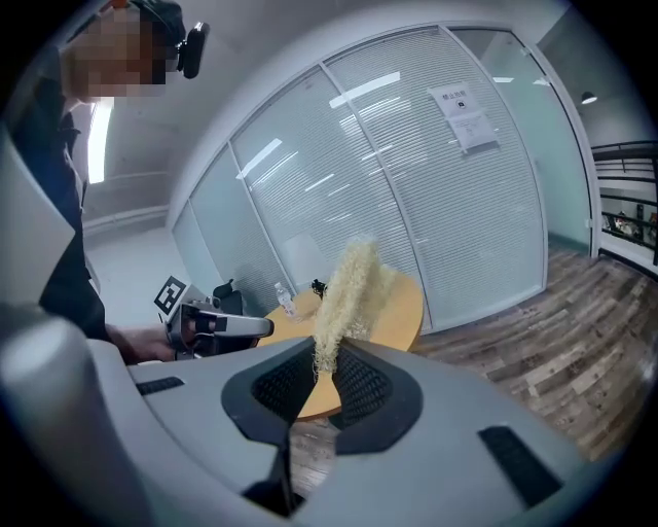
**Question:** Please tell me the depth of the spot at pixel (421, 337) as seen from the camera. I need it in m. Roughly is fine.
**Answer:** I'd say 1.18 m.

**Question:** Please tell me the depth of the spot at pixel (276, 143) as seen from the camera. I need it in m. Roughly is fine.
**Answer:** I'd say 1.10 m.

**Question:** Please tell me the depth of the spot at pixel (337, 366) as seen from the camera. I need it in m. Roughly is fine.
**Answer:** I'd say 0.09 m.

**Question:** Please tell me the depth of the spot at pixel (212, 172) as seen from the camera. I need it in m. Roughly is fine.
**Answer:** I'd say 1.42 m.

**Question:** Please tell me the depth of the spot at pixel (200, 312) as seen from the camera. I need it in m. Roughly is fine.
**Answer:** I'd say 0.17 m.

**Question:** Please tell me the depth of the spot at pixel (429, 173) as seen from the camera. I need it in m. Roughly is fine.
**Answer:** I'd say 0.83 m.

